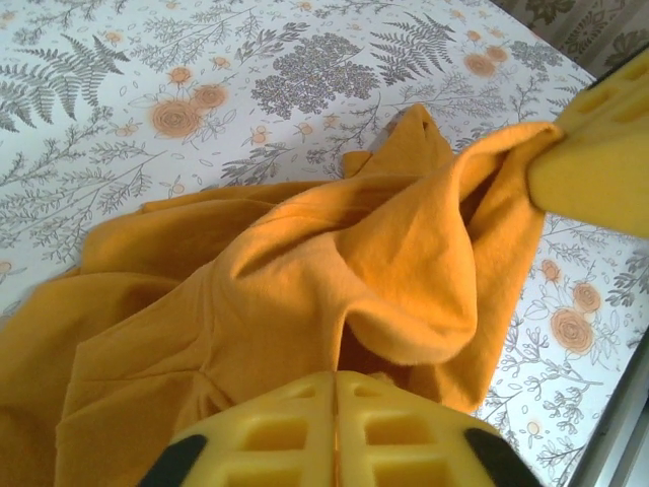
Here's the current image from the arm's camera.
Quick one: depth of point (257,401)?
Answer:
Approx. 0.076 m.
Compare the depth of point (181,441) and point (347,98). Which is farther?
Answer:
Point (347,98).
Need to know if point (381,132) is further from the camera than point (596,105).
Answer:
Yes.
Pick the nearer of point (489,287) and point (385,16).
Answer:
Point (489,287).
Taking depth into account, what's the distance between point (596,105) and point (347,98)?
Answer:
Approx. 0.325 m.
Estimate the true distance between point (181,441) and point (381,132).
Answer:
Approx. 0.377 m.
